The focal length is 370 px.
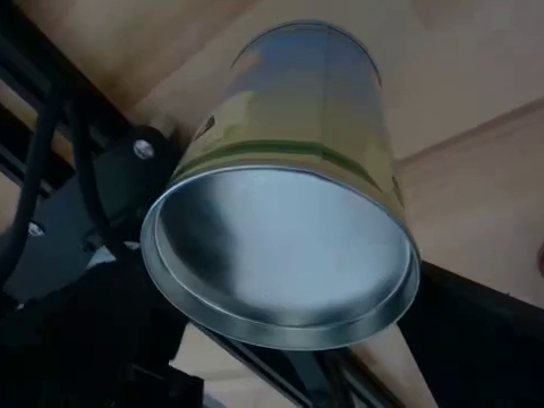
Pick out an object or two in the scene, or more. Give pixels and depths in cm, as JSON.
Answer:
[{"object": "yellow-green label", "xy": [305, 122], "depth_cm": 8.0}]

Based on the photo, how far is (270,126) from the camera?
7.9cm

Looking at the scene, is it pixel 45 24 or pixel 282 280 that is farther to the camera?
pixel 45 24

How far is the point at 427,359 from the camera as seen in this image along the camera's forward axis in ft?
0.30

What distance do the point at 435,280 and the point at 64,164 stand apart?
19.8 cm

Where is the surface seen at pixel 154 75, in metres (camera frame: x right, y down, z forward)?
(-0.056, -0.061, 0.171)

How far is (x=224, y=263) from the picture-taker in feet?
0.34

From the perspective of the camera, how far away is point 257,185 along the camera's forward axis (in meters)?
0.09

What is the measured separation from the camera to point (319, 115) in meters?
0.08

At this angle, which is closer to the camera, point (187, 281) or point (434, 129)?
point (187, 281)

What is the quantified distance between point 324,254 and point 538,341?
0.153ft

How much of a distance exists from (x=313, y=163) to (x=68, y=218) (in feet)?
0.54

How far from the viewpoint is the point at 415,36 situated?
14.5 cm

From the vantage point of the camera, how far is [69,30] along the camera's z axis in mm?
161

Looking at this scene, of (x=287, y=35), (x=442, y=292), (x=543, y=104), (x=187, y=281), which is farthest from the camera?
(x=543, y=104)

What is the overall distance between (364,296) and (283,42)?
8.7 cm

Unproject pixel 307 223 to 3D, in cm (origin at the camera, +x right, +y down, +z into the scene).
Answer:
(0.9, 0.5, 9.3)

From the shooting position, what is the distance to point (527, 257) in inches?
8.33
